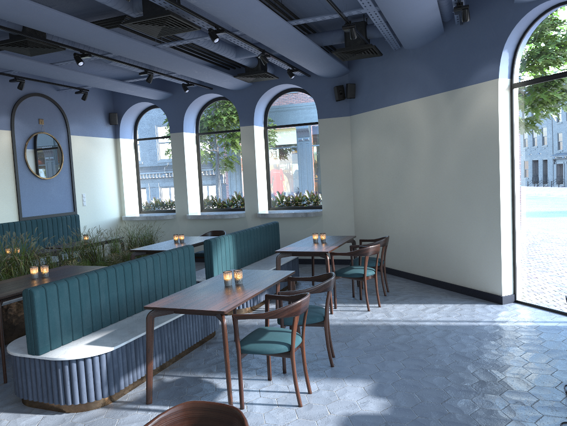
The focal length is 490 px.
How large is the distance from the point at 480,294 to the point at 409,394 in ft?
9.80

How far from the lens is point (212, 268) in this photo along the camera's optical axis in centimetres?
602

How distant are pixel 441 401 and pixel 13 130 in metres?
7.92

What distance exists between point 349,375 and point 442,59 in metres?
4.47

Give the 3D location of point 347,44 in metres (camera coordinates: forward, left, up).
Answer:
(7.03, -0.92, 2.41)

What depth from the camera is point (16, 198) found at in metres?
8.36

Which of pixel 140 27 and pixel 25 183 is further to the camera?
pixel 25 183

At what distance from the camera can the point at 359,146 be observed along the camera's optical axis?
8.56 meters

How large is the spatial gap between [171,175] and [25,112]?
318 centimetres

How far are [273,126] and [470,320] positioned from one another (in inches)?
227

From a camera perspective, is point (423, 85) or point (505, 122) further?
point (423, 85)

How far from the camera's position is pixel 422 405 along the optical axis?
11.5ft

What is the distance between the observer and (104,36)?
18.9ft

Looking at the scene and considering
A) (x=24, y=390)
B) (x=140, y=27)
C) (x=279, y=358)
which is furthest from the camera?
(x=140, y=27)

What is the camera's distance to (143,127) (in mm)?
10989

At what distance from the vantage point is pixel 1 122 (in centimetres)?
813

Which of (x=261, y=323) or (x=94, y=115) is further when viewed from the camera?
(x=94, y=115)

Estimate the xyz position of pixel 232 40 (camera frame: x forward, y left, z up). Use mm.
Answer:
(6461, 674, 2262)

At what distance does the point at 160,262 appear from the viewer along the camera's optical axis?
5.03 m

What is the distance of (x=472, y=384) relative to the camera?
3793 mm

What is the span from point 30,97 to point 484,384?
27.7 feet

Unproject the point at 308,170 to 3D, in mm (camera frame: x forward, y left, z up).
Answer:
(9654, -495, 833)

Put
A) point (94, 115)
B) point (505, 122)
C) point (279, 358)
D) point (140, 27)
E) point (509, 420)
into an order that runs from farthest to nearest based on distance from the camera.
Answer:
point (94, 115)
point (505, 122)
point (140, 27)
point (279, 358)
point (509, 420)
